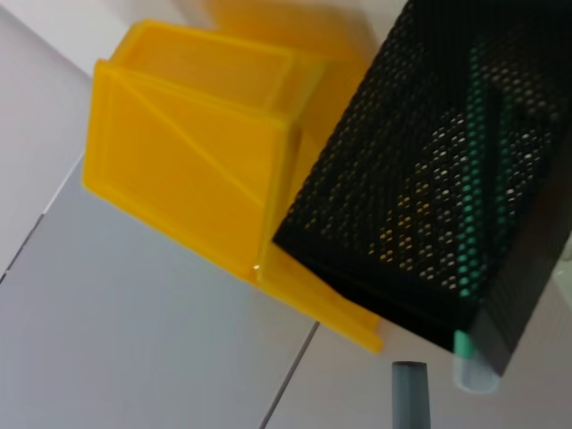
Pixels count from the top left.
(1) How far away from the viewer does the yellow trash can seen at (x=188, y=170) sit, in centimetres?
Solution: Close to 36.4 centimetres.
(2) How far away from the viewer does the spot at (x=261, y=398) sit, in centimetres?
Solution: Close to 41.9 centimetres.
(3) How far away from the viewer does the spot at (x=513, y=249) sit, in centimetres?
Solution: Close to 14.8 centimetres.
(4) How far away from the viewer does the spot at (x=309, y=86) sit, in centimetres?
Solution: Close to 22.7 centimetres.
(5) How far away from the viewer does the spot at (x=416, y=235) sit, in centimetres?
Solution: Close to 15.8 centimetres.
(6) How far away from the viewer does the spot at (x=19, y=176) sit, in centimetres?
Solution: Close to 63.6 centimetres.
